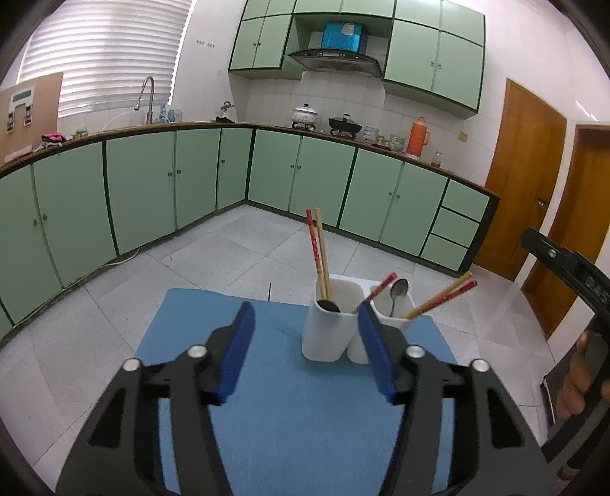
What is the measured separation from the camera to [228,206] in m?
2.072

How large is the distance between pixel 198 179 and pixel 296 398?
160.8 cm

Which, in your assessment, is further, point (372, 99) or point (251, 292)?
point (372, 99)

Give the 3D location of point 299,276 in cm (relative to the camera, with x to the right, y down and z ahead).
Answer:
(-4.1, 15.5, 138.2)

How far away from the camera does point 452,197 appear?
1.473m

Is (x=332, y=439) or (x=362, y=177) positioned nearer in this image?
(x=332, y=439)

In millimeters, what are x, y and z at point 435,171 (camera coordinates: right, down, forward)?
(935, -573, 1457)

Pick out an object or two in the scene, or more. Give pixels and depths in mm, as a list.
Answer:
- white two-compartment utensil holder (324,336): 302 mm
- blue mat (305,427): 240 mm
- spoon (398,291): 333 mm
- sink tap (150,111): 1191 mm

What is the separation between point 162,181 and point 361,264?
4.750ft

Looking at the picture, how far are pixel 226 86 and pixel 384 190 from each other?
75.03 inches

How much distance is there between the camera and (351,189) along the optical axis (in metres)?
1.780

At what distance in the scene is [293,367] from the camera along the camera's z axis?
324 millimetres

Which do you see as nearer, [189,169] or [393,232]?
[189,169]

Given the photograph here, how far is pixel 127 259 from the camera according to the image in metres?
1.145

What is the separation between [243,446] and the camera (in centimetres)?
20.2

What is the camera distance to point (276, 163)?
6.346 ft

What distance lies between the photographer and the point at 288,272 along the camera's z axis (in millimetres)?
1403

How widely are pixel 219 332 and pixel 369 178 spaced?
177.6cm
